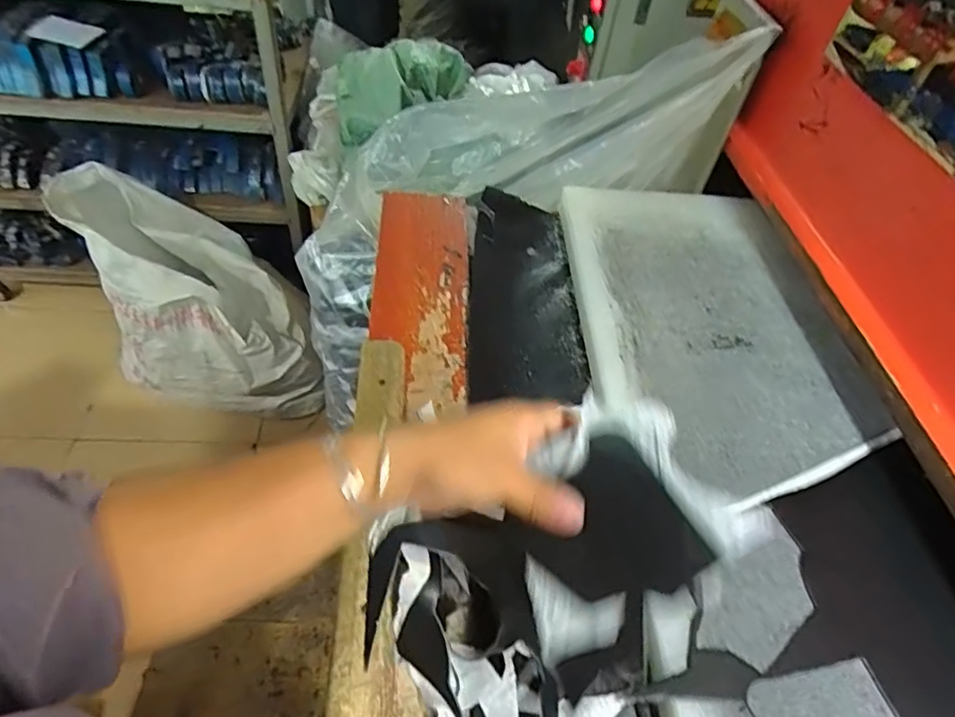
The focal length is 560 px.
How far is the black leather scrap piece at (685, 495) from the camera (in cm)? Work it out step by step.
Endpoints: (655, 401), (655, 679)
Actual size: about 16.4 cm
Size in the image = 679 - 401 = 278 px
Depth = focal length * actual size / size in the image = 560 * 16.4 / 278 = 33.0 cm
